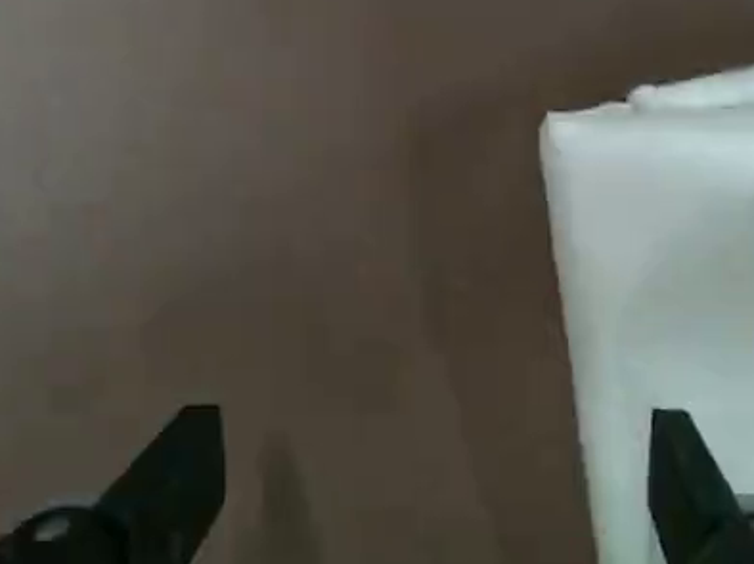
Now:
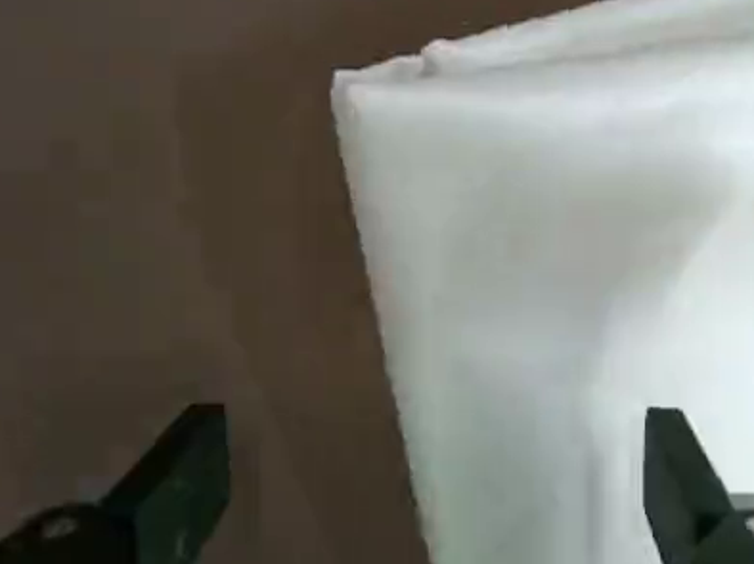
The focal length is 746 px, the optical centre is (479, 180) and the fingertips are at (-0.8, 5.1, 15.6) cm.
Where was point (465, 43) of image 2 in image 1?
[671, 89]
